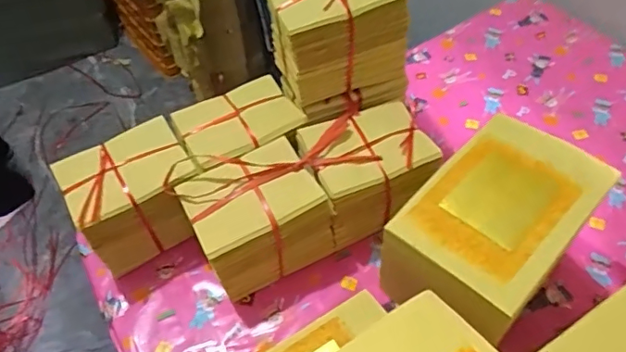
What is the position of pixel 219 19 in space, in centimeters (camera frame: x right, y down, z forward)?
(-27.7, -46.0, 154.8)

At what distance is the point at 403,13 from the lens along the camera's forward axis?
0.666 meters

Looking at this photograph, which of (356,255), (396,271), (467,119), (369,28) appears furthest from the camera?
(467,119)

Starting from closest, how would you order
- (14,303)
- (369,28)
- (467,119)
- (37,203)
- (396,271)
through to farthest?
1. (396,271)
2. (369,28)
3. (467,119)
4. (14,303)
5. (37,203)

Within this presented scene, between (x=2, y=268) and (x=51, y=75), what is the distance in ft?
2.879

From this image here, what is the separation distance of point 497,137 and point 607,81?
0.419 metres

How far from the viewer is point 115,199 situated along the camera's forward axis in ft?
2.170

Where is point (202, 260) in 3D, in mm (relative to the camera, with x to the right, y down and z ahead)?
(-159, 122, 753)

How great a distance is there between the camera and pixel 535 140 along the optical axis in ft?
2.040

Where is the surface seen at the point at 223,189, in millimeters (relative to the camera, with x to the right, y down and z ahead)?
(-112, 17, 656)

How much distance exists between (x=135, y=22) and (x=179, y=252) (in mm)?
1490

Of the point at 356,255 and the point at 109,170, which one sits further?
the point at 356,255

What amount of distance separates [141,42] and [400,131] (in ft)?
5.498

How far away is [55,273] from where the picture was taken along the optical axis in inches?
63.63

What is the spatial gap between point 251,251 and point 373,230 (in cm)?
20.2

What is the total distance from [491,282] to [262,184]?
0.297 metres

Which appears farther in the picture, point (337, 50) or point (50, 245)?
point (50, 245)

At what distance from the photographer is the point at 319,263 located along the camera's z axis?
0.741 metres

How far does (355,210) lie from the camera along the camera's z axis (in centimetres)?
69.5

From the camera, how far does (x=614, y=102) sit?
881 millimetres

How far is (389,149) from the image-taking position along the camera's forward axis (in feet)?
2.265

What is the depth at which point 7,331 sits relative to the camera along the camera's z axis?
144.7 centimetres
